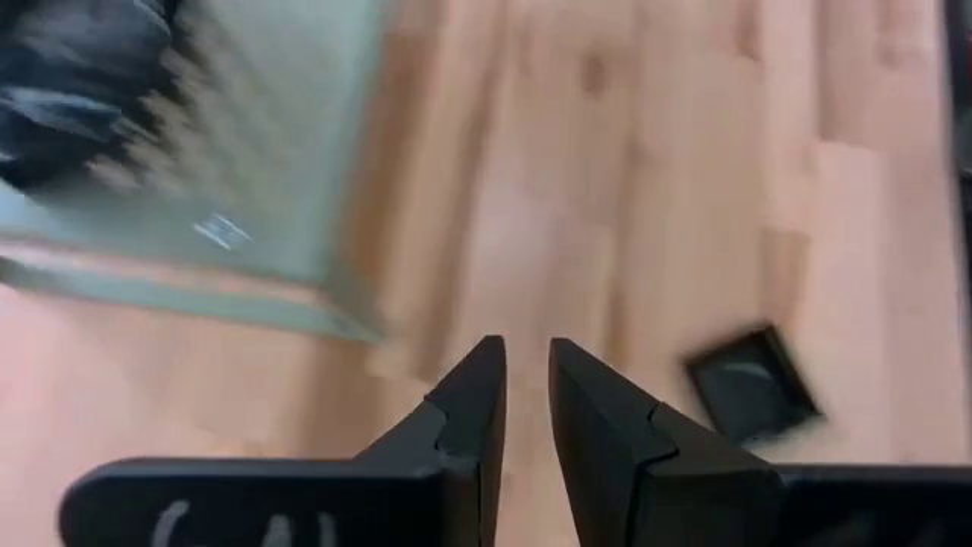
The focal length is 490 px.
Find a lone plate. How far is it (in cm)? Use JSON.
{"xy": [752, 382], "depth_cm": 28.6}
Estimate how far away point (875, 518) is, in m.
0.04
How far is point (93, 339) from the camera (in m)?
0.29
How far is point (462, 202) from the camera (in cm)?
32.3
